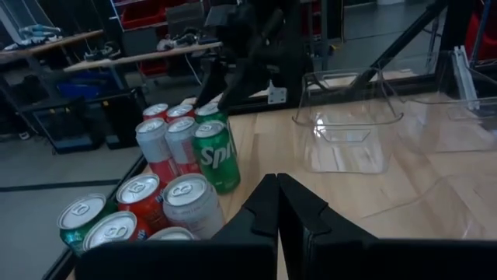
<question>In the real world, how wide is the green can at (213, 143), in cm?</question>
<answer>6.1 cm</answer>
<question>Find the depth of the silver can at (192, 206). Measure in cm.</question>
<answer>27.9 cm</answer>
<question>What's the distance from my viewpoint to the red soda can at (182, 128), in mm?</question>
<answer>440 mm</answer>
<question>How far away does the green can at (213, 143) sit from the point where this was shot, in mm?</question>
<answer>405 mm</answer>
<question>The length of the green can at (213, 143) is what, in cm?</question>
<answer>13.1 cm</answer>
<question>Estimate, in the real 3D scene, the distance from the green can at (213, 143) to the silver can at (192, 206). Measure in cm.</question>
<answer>14.4 cm</answer>
